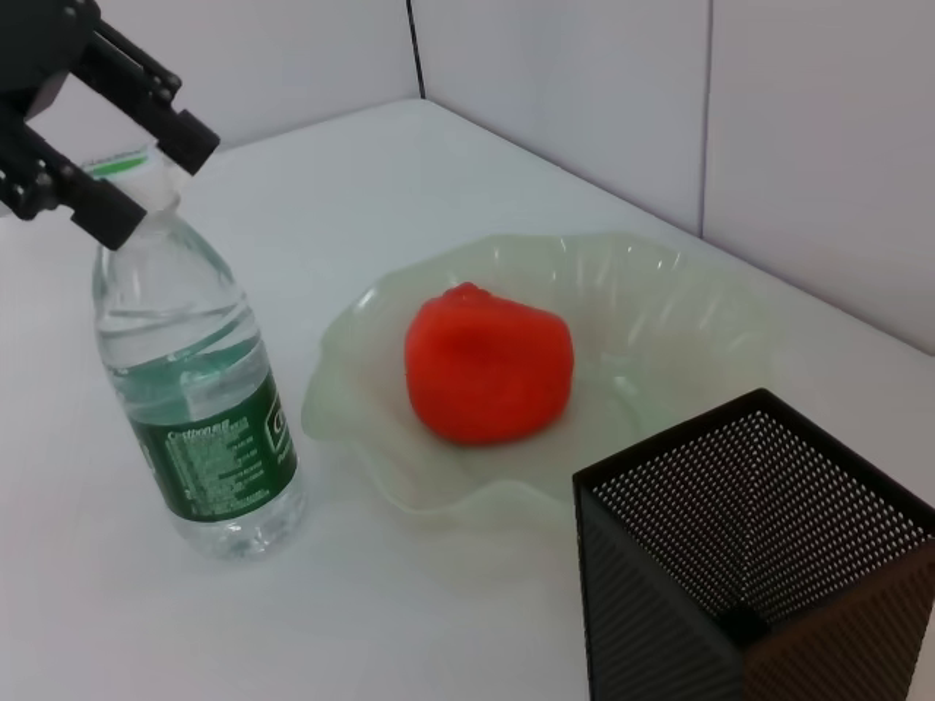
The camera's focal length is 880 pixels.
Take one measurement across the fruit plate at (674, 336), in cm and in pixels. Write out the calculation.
Physical size ~ 21.3 cm
Edges: (311, 380), (769, 373)
Size in the image = sqrt((769 - 311)**2 + (380 - 373)**2) = 458 px
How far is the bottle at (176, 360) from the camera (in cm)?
33.1
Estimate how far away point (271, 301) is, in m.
0.58
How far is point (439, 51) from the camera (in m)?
0.82
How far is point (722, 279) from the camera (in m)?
0.45
